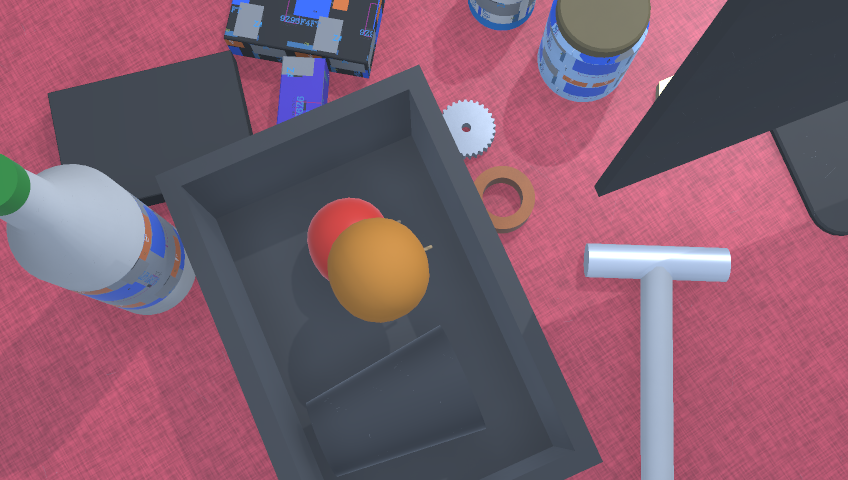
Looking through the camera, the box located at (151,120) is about 31.5in away.
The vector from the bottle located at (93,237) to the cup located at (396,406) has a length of 9.4in.
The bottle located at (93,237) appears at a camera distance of 23.6in.
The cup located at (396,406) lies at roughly 27.9in from the camera.
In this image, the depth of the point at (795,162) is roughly 31.9in.
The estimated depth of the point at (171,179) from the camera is 27.4in.
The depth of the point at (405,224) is 31.9in.
